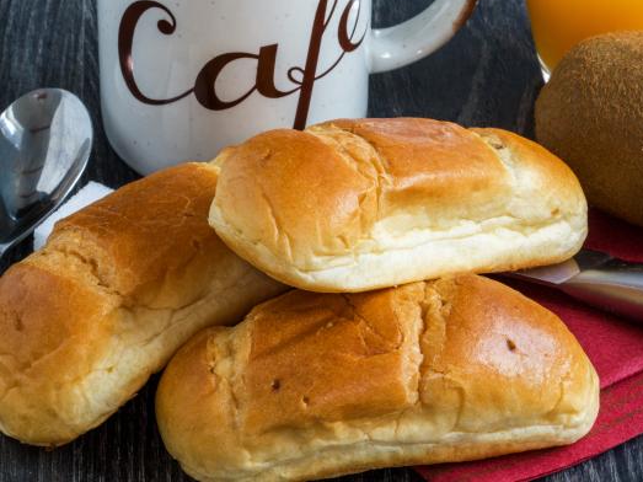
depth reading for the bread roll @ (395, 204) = 528 millimeters
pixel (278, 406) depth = 504 millimeters
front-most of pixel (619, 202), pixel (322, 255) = Pixel (322, 255)
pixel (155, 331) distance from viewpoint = 534 millimeters
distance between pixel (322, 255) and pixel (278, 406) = 45 millimeters
